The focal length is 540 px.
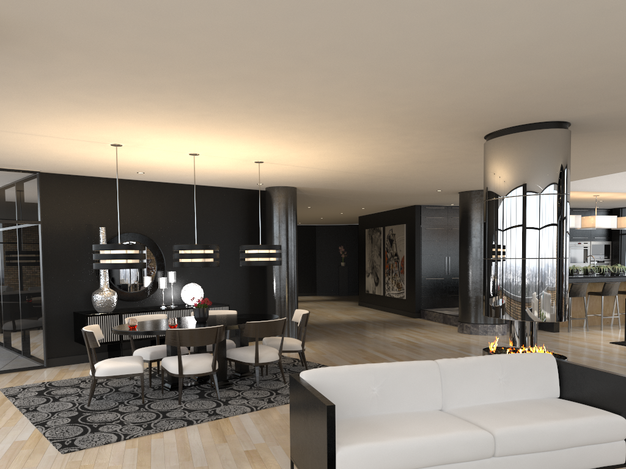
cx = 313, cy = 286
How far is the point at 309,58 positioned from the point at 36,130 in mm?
3129

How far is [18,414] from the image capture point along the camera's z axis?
5331 millimetres

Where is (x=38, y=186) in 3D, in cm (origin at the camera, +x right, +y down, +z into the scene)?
(-377, -137, 743)

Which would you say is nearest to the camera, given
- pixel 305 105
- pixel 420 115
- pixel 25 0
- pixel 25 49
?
pixel 25 0

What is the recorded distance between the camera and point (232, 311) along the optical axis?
735 centimetres

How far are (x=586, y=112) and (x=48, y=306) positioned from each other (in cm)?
698

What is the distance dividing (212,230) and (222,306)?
1392 mm

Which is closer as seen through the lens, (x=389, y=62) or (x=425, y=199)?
(x=389, y=62)

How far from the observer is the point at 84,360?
7.90 m

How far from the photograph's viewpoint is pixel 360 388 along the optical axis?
3.50 metres

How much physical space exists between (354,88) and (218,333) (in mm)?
2950

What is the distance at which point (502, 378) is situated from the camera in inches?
151

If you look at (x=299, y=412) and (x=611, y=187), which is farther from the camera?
(x=611, y=187)

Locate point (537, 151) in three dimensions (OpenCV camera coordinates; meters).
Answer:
(2.06, -1.24, 4.97)

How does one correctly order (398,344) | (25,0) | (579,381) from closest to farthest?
(25,0) → (579,381) → (398,344)

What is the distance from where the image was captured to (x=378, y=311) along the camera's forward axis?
48.8 feet

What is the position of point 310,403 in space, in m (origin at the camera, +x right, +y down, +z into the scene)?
(-0.01, 0.68, 3.10)

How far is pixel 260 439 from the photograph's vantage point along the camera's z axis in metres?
4.52

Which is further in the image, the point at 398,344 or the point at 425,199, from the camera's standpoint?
the point at 425,199

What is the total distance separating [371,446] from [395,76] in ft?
7.90

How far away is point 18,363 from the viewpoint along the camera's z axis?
7377 mm

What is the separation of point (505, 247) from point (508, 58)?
225 centimetres

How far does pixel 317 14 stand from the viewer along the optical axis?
2697 millimetres
